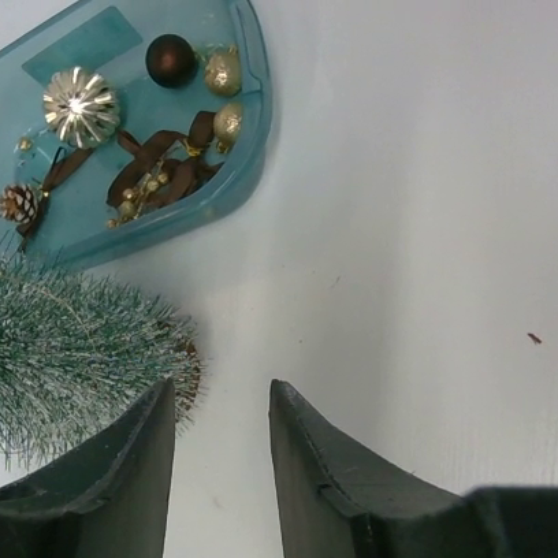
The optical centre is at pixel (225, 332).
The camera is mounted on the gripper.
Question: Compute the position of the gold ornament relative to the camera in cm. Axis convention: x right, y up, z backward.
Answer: (-13.6, 21.4, -50.5)

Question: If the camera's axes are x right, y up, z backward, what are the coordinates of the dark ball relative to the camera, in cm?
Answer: (-4.9, 25.4, -49.4)

